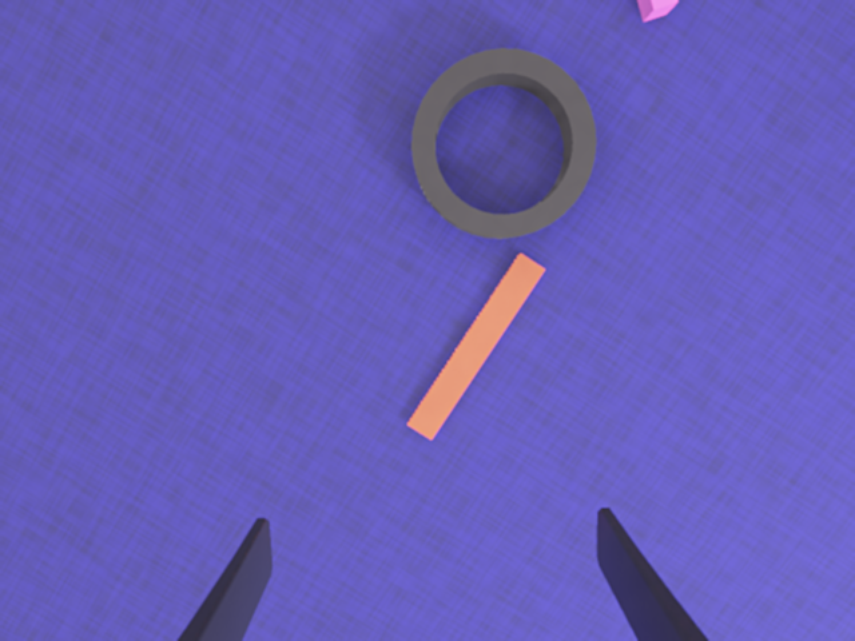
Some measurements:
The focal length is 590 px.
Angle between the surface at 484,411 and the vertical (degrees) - 90 deg
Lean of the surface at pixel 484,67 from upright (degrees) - 89 deg
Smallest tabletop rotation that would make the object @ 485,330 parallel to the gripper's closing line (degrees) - 56 deg
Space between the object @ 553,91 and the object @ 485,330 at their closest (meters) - 0.010 meters
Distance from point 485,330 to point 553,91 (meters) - 0.140 meters
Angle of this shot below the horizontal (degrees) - 83 deg
